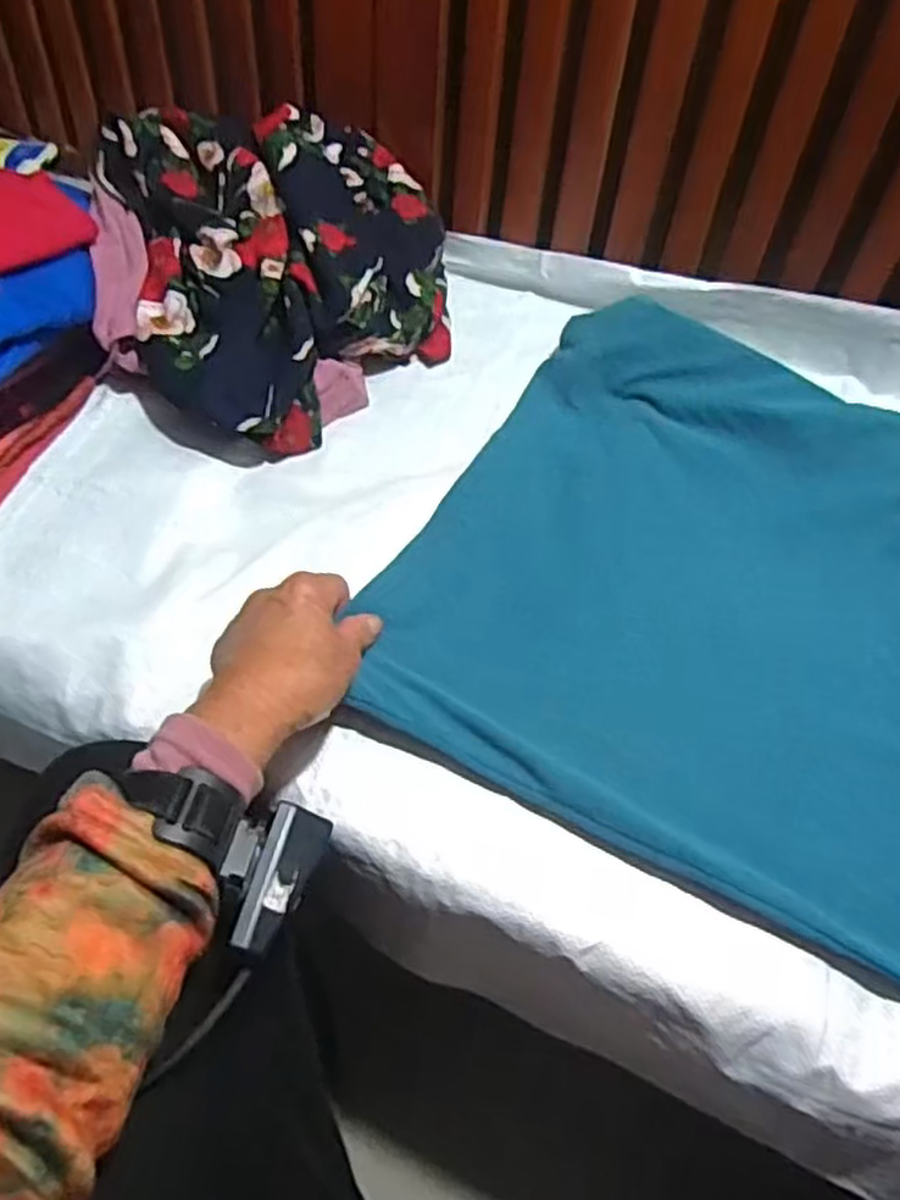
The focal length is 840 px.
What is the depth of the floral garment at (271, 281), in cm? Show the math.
Edges: (96, 281), (447, 281)
True size ≈ 26.3 cm
Size in pixels = 447 - 96 = 351 px
Depth = focal length · true size / size in pixels = 840 · 26.3 / 351 = 62.9 cm
